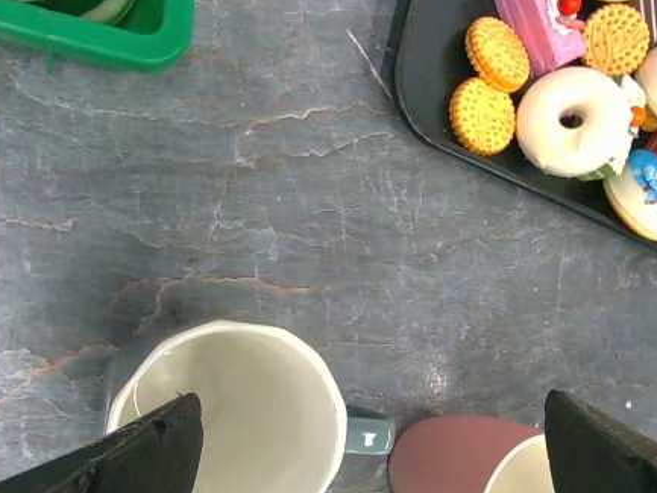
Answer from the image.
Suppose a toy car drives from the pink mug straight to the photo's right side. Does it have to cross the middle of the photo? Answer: no
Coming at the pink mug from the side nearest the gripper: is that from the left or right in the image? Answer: left
